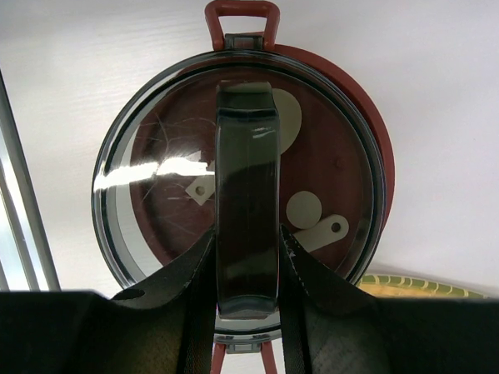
Query: How far is the arched handle at (219, 7) from where the fingertips are? I need it in mm.
Result: 108 mm.
